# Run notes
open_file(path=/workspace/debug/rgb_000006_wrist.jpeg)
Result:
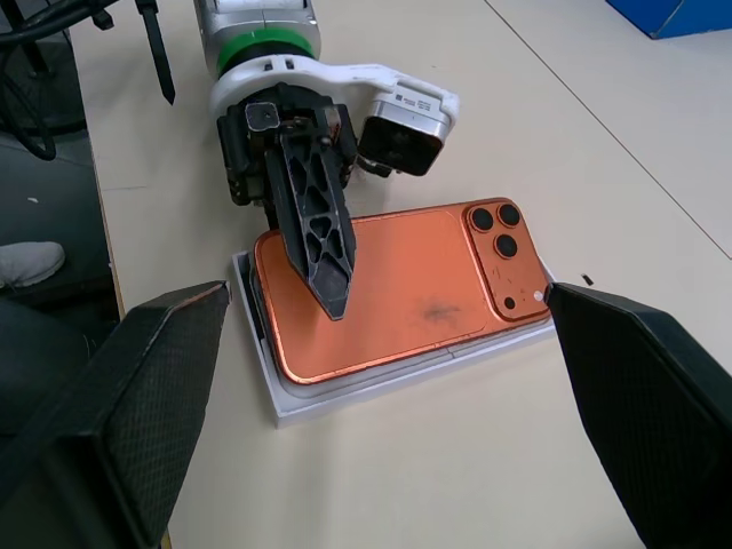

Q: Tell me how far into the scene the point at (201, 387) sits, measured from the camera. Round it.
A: approximately 8 cm
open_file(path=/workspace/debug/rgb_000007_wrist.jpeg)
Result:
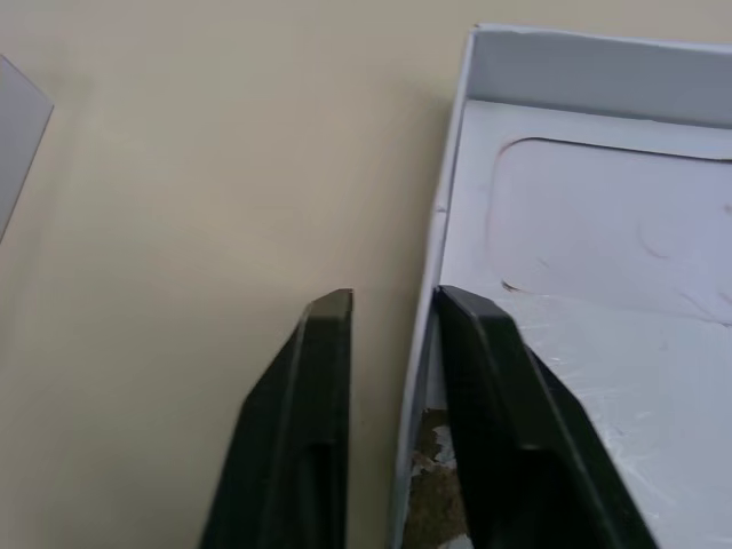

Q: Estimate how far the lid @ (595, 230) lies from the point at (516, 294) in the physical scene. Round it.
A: approximately 3 cm
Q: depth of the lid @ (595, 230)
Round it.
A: approximately 11 cm
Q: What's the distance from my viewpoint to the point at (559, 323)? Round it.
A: approximately 11 cm
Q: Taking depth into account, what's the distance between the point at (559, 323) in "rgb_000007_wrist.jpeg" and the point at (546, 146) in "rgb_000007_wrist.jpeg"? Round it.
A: approximately 5 cm
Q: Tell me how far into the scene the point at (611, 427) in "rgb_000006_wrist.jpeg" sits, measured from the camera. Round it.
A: approximately 8 cm
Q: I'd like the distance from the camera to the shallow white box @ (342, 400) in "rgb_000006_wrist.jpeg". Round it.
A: approximately 22 cm
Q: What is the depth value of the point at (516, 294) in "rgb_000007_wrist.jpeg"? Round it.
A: approximately 11 cm
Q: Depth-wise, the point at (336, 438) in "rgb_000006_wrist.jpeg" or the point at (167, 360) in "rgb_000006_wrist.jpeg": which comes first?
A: the point at (167, 360) in "rgb_000006_wrist.jpeg"
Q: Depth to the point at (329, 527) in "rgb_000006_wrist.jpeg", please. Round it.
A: approximately 20 cm
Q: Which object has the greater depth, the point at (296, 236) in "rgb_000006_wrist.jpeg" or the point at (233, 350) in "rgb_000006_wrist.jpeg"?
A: the point at (233, 350) in "rgb_000006_wrist.jpeg"
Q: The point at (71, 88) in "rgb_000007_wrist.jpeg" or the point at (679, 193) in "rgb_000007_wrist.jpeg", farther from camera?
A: the point at (71, 88) in "rgb_000007_wrist.jpeg"
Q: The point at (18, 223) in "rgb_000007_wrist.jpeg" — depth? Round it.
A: approximately 13 cm
